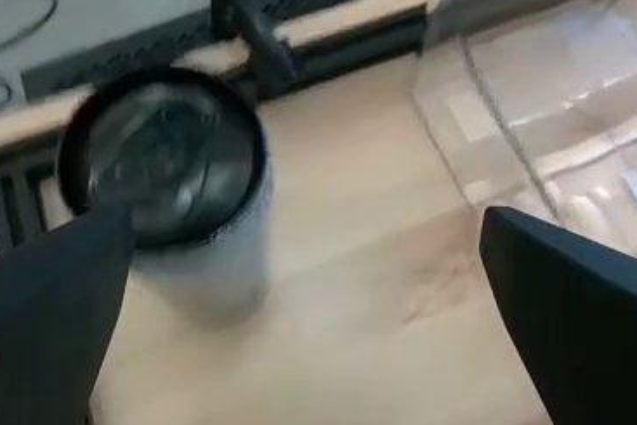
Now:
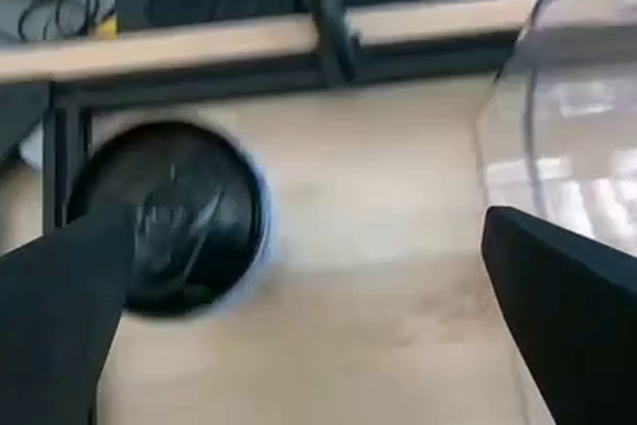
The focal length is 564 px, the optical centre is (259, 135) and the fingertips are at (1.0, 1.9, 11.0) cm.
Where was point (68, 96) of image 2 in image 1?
[10, 162]
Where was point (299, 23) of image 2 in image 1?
[226, 46]
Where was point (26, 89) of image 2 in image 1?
out of view
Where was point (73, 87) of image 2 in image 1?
[14, 152]
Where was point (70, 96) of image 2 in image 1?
[12, 161]
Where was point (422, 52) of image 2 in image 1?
[347, 45]
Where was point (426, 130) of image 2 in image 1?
[371, 114]
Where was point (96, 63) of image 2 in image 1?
[33, 123]
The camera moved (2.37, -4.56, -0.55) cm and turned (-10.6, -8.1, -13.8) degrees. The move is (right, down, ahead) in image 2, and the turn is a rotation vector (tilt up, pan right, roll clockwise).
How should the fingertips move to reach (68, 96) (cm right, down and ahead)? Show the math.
Same point in image 1: (10, 162)
Lens distortion: small
Without the rotation = (10, 162) rotated by (10.6, 8.1, 13.8) degrees = (109, 10)
Disparity in y = 10 - 96 = -86 px
Pixels from centre = 10 - 135 = -125 px
Depth = (focal length · move down - pixels from centre · move ahead) / disparity = (564 · (-4.56) - (-125) · (-0.55)) / (-86) = (-2571.84 - 68.75) / (-86) = -2640.59 / (-86) = 30.7 cm
Right of the camera = (x - centre x) · depth / focal length = (68 - 259) · 30.7 / 564 = -10.4 cm
Down from the camera = (y - centre y) · depth / focal length = (96 - 135) · 30.7 / 564 = -2.1 cm
From the fingertips = (right, down, depth) - fingertips = (-10.4, -2.1, 30.7) - (1.0, 1.9, 11.0) = (-11.4, -4.0, 19.7) cm
Is that point where the fingertips would close? no
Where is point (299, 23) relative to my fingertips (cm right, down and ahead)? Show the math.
Same point in image 1: (226, 46)
Lens distortion: small
Without the rotation = (226, 46) rotated by (10.6, 8.1, 13.8) degrees = (342, -61)
Disparity in y = -61 - 23 = -84 px
Pixels from centre = -61 - 135 = -196 px
Depth = (focal length · move down - pixels from centre · move ahead) / disparity = (564 · (-4.56) - (-196) · (-0.55)) / (-84) = (-2571.84 - 107.8) / (-84) = -2679.64 / (-84) = 31.9 cm
Right of the camera = (x - centre x) · depth / focal length = (299 - 259) · 31.9 / 564 = 2.3 cm
Down from the camera = (y - centre y) · depth / focal length = (23 - 135) · 31.9 / 564 = -6.3 cm
From the fingertips = (right, down, depth) - fingertips = (2.3, -6.3, 31.9) - (1.0, 1.9, 11.0) = (1.3, -8.2, 20.9) cm
Is that point where the fingertips would close? no
